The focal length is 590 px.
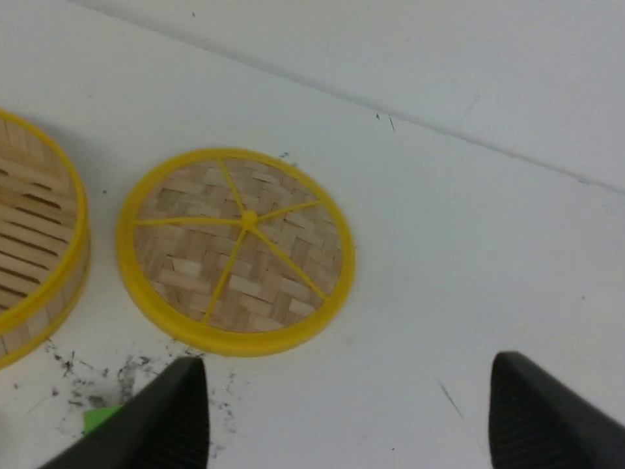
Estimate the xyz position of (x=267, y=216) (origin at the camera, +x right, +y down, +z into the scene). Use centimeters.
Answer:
(-4.2, -1.7, 54.9)

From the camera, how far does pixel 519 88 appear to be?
67.8 cm

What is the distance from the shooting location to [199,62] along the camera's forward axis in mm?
700

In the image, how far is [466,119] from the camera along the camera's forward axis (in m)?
0.73

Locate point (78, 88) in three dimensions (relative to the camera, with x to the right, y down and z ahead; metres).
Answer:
(-0.245, -0.152, 0.628)

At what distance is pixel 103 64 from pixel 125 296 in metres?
0.29

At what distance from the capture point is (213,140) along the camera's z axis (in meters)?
0.64

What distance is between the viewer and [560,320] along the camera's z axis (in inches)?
24.16

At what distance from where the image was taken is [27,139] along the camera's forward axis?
0.51 meters

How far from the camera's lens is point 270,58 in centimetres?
71.1

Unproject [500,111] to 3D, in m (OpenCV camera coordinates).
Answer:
(0.226, -0.147, 0.709)

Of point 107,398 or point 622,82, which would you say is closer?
point 107,398

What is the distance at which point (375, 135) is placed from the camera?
0.71 metres

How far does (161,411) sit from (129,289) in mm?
430

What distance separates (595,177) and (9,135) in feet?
2.20

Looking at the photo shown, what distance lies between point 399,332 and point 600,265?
0.28 m

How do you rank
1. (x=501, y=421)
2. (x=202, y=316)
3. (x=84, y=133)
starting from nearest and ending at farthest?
(x=501, y=421), (x=202, y=316), (x=84, y=133)

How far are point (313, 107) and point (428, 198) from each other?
17.5cm

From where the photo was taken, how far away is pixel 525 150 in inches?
29.37

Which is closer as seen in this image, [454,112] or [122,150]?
[122,150]

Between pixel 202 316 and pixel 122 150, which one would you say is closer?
pixel 202 316

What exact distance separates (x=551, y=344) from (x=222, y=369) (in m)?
0.33

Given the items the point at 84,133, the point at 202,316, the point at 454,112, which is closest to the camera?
the point at 202,316
